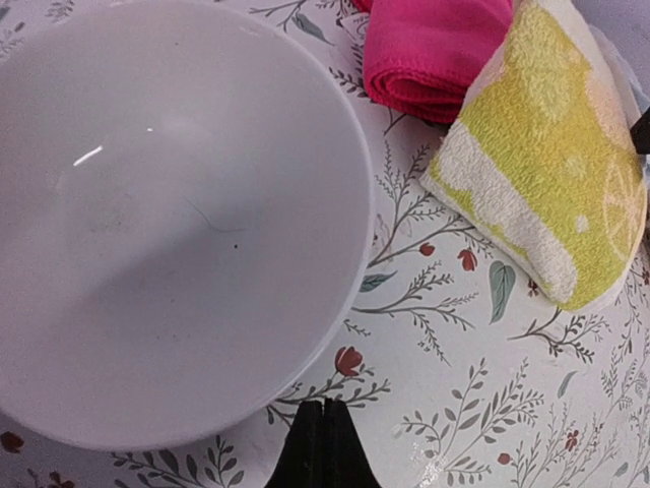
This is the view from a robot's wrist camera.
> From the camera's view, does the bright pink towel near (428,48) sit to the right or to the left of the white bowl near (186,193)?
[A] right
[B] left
A
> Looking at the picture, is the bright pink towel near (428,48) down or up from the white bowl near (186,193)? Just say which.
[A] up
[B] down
A
